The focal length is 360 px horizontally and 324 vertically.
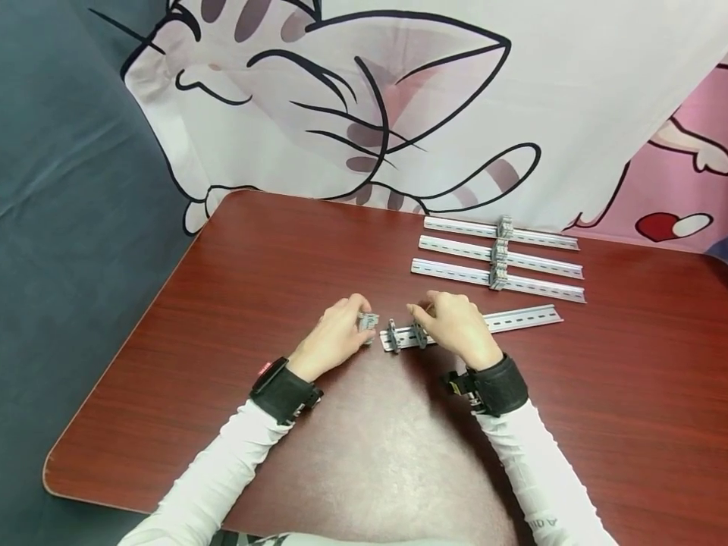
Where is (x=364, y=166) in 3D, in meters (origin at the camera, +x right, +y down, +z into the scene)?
(0.001, -0.218, 0.667)

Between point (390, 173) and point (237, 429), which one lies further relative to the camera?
point (390, 173)

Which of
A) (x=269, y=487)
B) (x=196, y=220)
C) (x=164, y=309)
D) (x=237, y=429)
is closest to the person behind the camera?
(x=237, y=429)

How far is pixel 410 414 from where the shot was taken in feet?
1.584

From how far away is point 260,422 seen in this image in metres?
0.380

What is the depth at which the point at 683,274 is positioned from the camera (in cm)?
68.4

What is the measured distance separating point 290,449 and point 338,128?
1.764 feet

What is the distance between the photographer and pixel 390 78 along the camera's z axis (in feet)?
1.715

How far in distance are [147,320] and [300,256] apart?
0.865 ft

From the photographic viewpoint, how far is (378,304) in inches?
23.37

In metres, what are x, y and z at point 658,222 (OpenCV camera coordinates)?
(0.546, -0.104, 0.677)

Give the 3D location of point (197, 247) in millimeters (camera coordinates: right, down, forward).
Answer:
(-302, -51, 653)

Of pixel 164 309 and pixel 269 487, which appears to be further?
pixel 164 309

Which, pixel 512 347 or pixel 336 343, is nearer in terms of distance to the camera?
pixel 336 343

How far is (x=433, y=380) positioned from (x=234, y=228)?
469 mm

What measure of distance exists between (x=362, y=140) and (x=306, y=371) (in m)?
0.436

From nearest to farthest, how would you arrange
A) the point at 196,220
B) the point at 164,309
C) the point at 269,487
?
the point at 269,487
the point at 164,309
the point at 196,220

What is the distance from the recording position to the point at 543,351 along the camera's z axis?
0.559 metres

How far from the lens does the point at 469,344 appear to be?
40.2cm

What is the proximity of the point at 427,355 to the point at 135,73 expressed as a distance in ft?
1.898

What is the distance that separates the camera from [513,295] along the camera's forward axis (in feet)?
2.033

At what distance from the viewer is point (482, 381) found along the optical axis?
1.239 ft

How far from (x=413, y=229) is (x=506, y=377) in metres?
0.408
